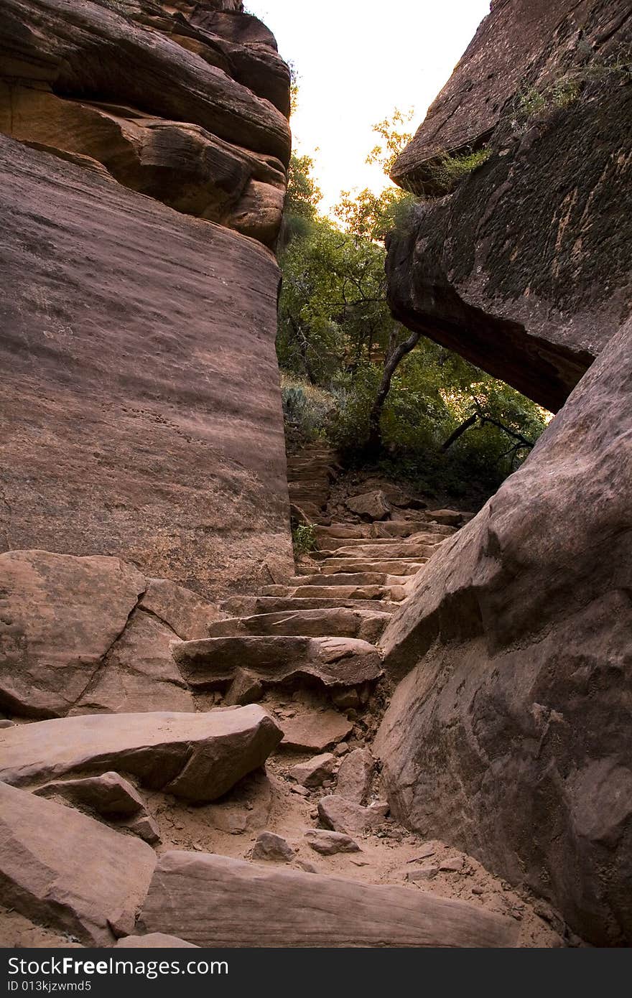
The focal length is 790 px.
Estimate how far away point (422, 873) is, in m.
2.688
